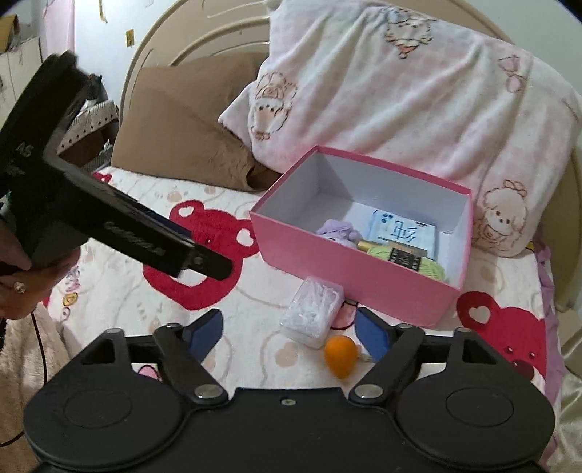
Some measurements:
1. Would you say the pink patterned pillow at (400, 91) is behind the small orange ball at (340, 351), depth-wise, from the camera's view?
yes
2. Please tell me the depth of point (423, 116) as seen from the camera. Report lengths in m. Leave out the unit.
0.366
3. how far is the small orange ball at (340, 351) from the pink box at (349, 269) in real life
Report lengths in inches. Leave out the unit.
3.9
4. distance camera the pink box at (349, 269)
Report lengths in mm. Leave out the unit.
327
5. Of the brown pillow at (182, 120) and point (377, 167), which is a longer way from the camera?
brown pillow at (182, 120)
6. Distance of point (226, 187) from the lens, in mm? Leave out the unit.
577
